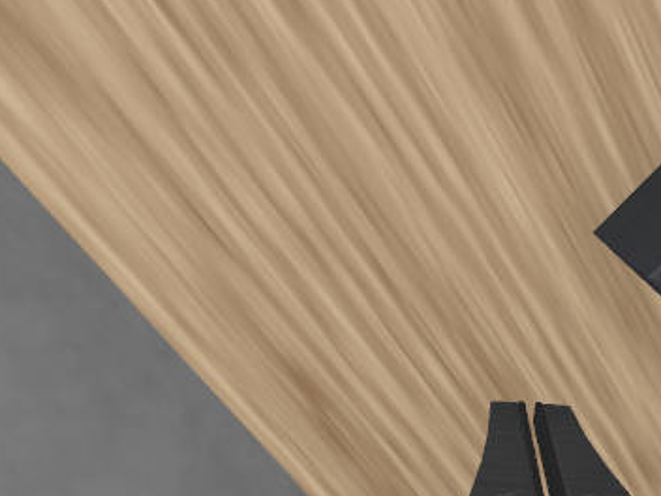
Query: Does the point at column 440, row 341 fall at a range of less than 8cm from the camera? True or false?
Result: False.
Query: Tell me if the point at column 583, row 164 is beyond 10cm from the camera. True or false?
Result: True.
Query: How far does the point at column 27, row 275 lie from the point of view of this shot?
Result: Roughly 65.1cm.
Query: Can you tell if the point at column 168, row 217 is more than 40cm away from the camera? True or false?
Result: False.
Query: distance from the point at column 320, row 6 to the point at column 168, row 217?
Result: Roughly 7.9cm.
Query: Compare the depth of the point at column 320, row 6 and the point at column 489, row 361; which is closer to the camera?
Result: The point at column 320, row 6.
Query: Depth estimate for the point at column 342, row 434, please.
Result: Roughly 19.8cm.
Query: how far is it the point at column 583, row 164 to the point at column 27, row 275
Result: Roughly 64.1cm.
